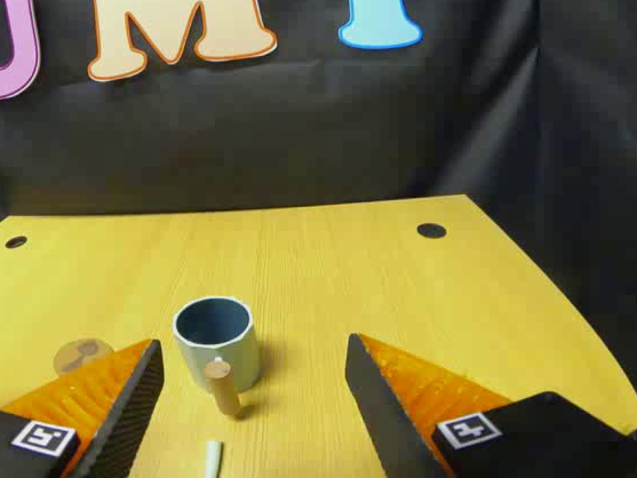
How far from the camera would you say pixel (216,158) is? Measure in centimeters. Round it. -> 69 cm
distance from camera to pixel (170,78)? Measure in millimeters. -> 582 mm
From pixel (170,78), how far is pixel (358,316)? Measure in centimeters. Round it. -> 56 cm
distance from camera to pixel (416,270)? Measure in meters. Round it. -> 0.50 m
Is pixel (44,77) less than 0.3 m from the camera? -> No
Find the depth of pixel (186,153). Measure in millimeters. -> 671 mm
